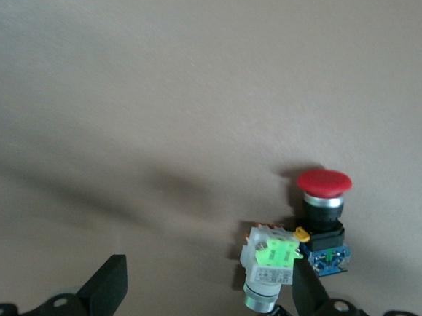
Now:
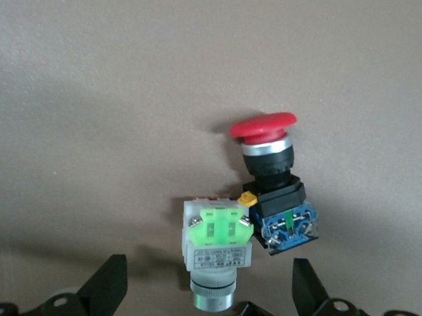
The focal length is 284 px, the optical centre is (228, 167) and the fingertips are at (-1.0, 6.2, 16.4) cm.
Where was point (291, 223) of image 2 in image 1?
[330, 258]
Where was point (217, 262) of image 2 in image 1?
[272, 278]
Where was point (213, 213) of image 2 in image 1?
[276, 243]
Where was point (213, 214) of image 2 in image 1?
[276, 244]
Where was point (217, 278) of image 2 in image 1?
[268, 289]
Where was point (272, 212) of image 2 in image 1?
[318, 248]
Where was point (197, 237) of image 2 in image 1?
[262, 258]
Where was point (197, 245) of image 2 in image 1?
[260, 264]
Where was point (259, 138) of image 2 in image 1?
[319, 194]
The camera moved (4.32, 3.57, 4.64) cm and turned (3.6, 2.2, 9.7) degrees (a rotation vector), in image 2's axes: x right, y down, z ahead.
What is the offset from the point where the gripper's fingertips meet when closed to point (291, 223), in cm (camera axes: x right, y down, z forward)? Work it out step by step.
In image 1: (330, 258)
Lens distortion: small
Corrected for the turn = (330, 258) rotated by (-3.6, -2.2, -9.7) degrees = (335, 259)
Parallax in x = 335 - 291 = 44 px
Pixels from centre = 335 - 228 = 107 px
Depth = (focal length * move right - pixels from centre * move ahead) / parallax = (284 * 4.32 - 107 * 4.64) / 44 = (1226.88 - 496.48) / 44 = 730.4 / 44 = 16.6 cm
Right of the camera = (x - centre x) * depth / focal length = (291 - 228) * 16.6 / 284 = 3.7 cm
Down from the camera = (y - centre y) * depth / focal length = (223 - 167) * 16.6 / 284 = 3.3 cm
From the fingertips = (right, down, depth) - fingertips = (3.7, 3.3, 16.6) - (-1.0, 6.2, 16.4) = (4.7, -2.9, 0.2) cm
Between the fingers? no
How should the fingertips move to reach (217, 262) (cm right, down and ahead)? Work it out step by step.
In image 1: (272, 278)
Lens distortion: small
Corrected for the turn = (272, 278) rotated by (-3.6, -2.2, -9.7) degrees = (282, 290)
Parallax in x = 282 - 217 = 65 px
Pixels from centre = 282 - 228 = 54 px
Depth = (focal length * move right - pixels from centre * move ahead) / parallax = (284 * 4.32 - 54 * 4.64) / 65 = (1226.88 - 250.56) / 65 = 976.32 / 65 = 15.0 cm
Right of the camera = (x - centre x) * depth / focal length = (217 - 228) * 15.0 / 284 = -0.6 cm
Down from the camera = (y - centre y) * depth / focal length = (262 - 167) * 15.0 / 284 = 5.0 cm
From the fingertips = (right, down, depth) - fingertips = (-0.6, 5.0, 15.0) - (-1.0, 6.2, 16.4) = (0.4, -1.2, -1.4) cm
Between the fingers? maybe
